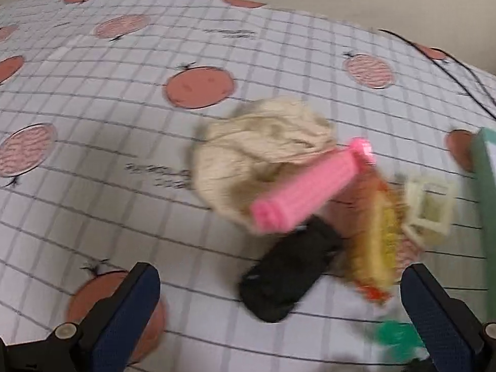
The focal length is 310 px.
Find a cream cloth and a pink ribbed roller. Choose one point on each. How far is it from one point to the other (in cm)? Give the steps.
Cream cloth: at (260, 145), depth ≈ 20.7 cm
Pink ribbed roller: at (305, 188), depth ≈ 17.6 cm
Offset in the image plane ≈ 3.9 cm
Depth offset = 20.7 - 17.6 = 3.1 cm
Distance = √(offset in the image plane² + depth offset²) = √(3.9² + 3.1²) = 5.0 cm
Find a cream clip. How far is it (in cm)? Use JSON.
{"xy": [429, 209], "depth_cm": 21.3}
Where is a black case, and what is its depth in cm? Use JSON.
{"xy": [290, 278], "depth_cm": 17.1}
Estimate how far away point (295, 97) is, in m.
0.294
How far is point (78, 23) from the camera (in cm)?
33.4
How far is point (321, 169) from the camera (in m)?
0.192
